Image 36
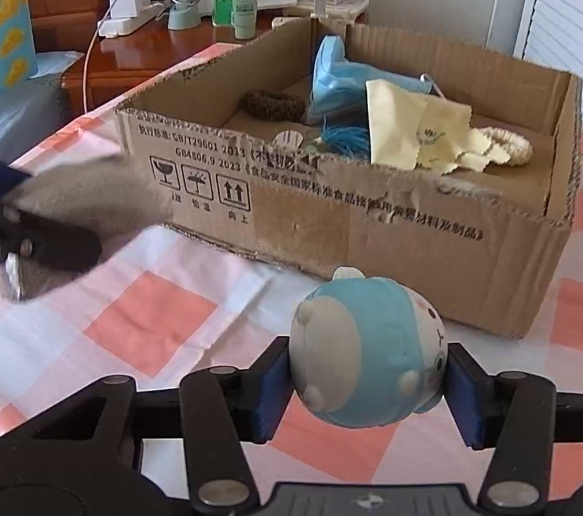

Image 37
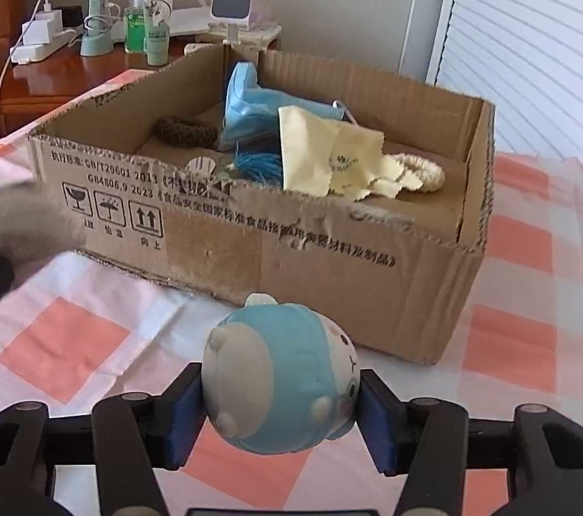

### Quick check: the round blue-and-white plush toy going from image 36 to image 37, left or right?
Left.

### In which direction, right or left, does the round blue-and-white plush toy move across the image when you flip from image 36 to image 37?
Left.

